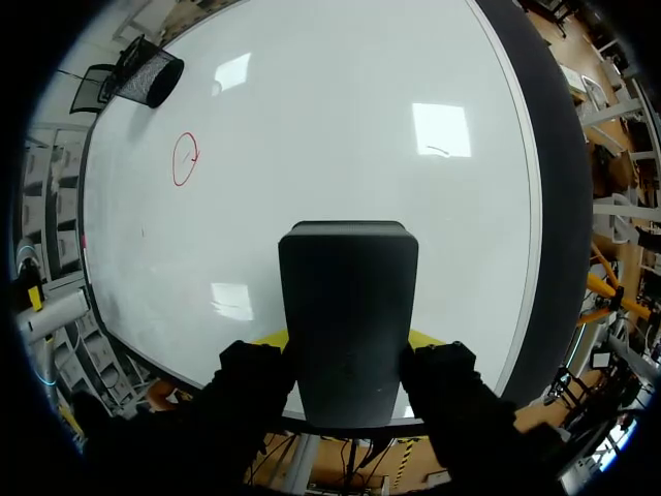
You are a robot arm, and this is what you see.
> Point (402, 211) is how far from the camera? In centimetres, please. Tell me briefly.
I'd estimate 15.6 centimetres.
> Answer this for the image: point (348, 376) closer to the camera than point (220, 324)? Return a boolean.
True
> Estimate, in the real 3D scene, the distance from point (509, 126) to point (348, 376). In centimetres, please. Tell me briefly.
Around 22.6 centimetres.
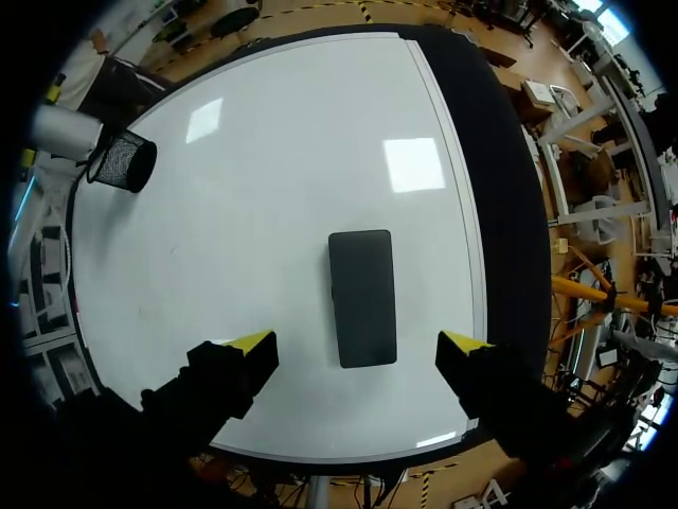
> Point (424, 387) is how far from the camera? In centimetres, please. Tell me briefly.
I'd estimate 20.4 centimetres.
> Estimate, in the real 3D scene, the distance from point (201, 235) to point (237, 190). In centimetres, please. Tell me briefly.
Around 6.5 centimetres.
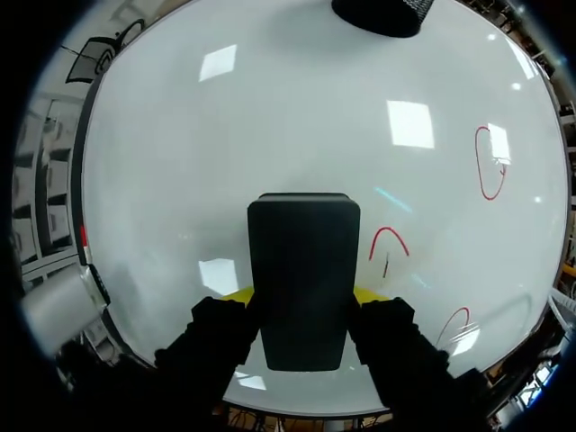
> Point (301, 355) is how far from the camera? In centimetres, please. Tell me briefly.
I'd estimate 9.2 centimetres.
> Estimate, in the real 3D scene, the distance from point (296, 186) to point (301, 355). In centimetres, please. Tell me briefly.
Around 10.4 centimetres.
